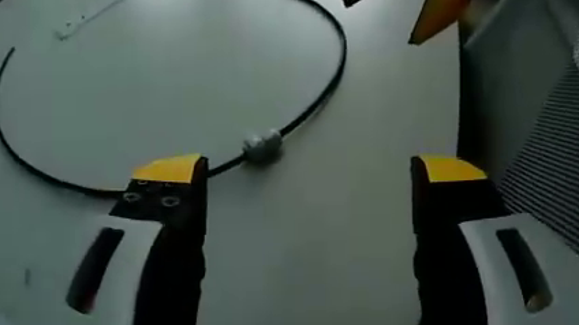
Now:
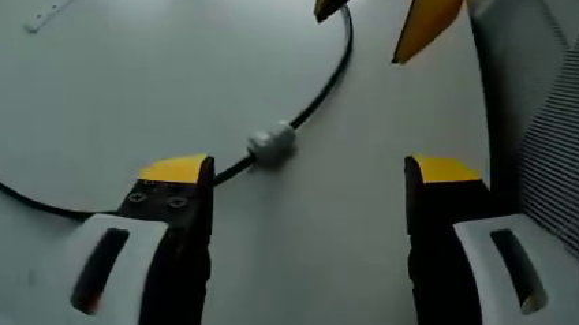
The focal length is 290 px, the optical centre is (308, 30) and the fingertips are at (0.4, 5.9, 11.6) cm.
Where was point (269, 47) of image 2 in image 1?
[274, 66]
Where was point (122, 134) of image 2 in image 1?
[138, 131]
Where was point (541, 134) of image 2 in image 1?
[513, 156]
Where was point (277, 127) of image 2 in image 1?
[268, 133]
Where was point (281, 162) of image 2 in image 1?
[269, 163]
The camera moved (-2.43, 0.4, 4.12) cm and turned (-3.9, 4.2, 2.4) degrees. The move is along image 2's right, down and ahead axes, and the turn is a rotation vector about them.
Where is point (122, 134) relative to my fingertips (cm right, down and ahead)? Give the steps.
Match in image 1: (138, 131)
Lens distortion: large, but it has little effect on this depth
Corrected for the turn = (138, 131) rotated by (3.9, -4.2, -2.4) degrees = (117, 121)
Shift in y = 121 − 134 = -13 px
Pixels from centre = 121 − 30 = 91 px
Depth = (focal length × move down − pixels from centre × move ahead) ÷ shift = (290 × 0.4 − 91 × 4.12) ÷ (-13) = (116 − 374.92) ÷ (-13) = -258.92 ÷ (-13) = 19.9 cm
Right of the camera ≈ -15.9 cm
Down from the camera ≈ 8.8 cm
From the fingertips = (right, down, depth) − fingertips = (-15.9, 8.8, 19.9) − (0.4, 5.9, 11.6) = (-16.3, 2.9, 8.3) cm
Is that point where the fingertips would close? no
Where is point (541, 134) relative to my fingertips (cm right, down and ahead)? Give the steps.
Match in image 1: (513, 156)
Lens distortion: too large to triangulate
Depth ≈ 16.3 cm
Right of the camera ≈ 18.5 cm
Down from the camera ≈ 8.2 cm
From the fingertips = (right, down, depth) − fingertips = (18.5, 8.2, 16.3) − (0.4, 5.9, 11.6) = (18.1, 2.3, 4.7) cm
Is that point where the fingertips would close? no
